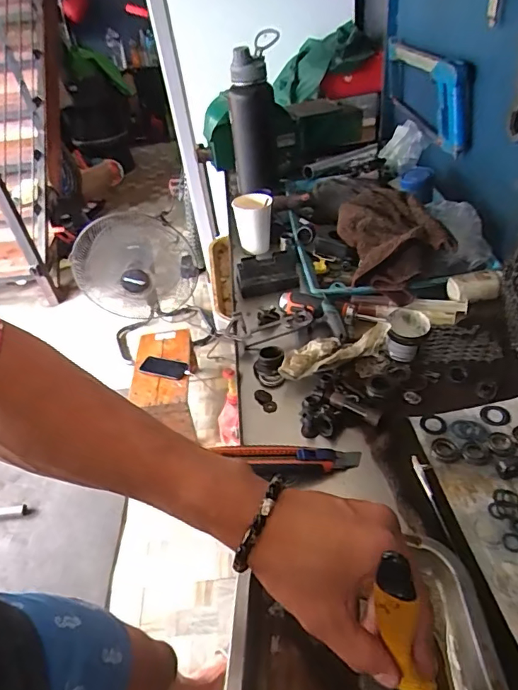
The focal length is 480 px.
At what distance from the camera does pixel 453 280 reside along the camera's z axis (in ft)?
2.278

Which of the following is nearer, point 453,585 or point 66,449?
point 66,449

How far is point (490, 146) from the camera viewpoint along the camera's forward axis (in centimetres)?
71.2

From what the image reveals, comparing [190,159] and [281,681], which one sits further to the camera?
[190,159]

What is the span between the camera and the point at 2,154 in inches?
94.64

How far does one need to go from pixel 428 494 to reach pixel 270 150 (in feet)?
2.645

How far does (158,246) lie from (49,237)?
0.680m

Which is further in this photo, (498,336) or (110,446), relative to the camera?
(498,336)

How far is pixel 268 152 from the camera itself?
1027mm

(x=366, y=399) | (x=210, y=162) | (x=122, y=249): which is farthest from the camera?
(x=122, y=249)

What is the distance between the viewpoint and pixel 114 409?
1.081ft

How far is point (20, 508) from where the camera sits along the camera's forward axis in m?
1.562

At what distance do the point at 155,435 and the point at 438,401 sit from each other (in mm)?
365

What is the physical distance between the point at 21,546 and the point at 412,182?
1525 millimetres

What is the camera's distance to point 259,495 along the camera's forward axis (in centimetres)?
31.1

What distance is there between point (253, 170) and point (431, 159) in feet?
1.261

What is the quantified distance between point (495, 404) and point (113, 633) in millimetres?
541

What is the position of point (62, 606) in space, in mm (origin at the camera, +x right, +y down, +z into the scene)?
(-228, 304, 552)

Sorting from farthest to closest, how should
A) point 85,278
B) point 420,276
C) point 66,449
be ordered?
point 85,278, point 420,276, point 66,449

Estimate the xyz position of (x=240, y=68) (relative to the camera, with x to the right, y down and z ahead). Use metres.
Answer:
(-0.034, -0.498, 0.854)

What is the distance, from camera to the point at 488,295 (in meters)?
0.679

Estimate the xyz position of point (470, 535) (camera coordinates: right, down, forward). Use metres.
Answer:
(0.194, 0.175, 0.436)

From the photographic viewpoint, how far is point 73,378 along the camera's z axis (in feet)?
1.116
